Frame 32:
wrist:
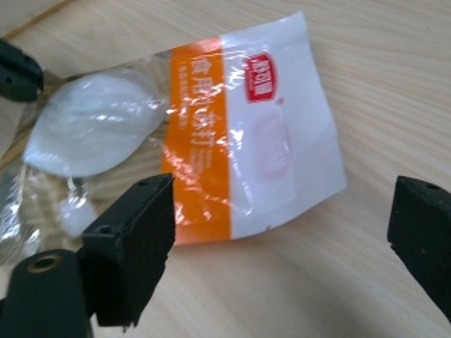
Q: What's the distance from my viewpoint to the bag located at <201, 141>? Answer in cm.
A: 18.2 cm
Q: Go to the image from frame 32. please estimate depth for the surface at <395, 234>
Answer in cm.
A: 9.1 cm
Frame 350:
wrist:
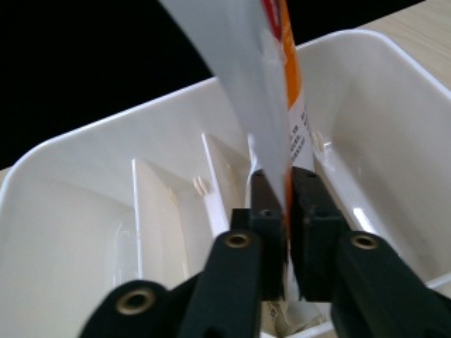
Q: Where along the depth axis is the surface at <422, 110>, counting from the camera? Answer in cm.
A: 15.1 cm
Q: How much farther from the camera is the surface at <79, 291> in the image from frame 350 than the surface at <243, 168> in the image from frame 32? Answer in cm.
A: 3.2 cm
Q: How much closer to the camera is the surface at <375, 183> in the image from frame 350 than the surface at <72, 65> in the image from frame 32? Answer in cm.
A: 7.0 cm
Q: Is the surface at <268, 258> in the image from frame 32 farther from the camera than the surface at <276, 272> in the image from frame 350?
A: Yes
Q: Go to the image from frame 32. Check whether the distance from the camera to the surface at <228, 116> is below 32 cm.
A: Yes
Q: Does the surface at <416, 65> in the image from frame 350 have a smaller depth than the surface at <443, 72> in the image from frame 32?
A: Yes
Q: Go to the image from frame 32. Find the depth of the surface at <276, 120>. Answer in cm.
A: 17.2 cm
